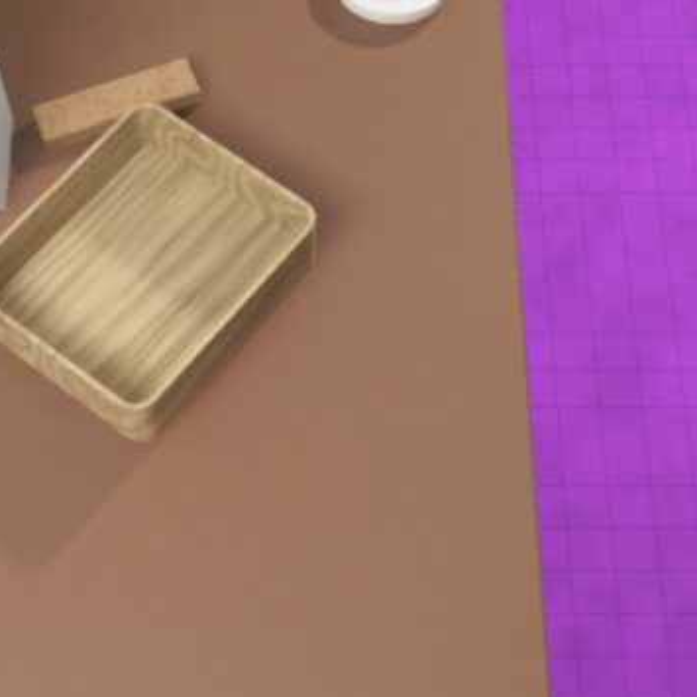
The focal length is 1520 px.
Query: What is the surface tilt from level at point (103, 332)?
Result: Roughly 0°.
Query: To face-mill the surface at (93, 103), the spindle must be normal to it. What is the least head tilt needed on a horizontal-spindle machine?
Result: Roughly 90°.
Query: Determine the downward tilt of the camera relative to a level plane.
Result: Roughly 63°.
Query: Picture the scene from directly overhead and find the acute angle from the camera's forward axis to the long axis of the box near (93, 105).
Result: Roughly 65°.
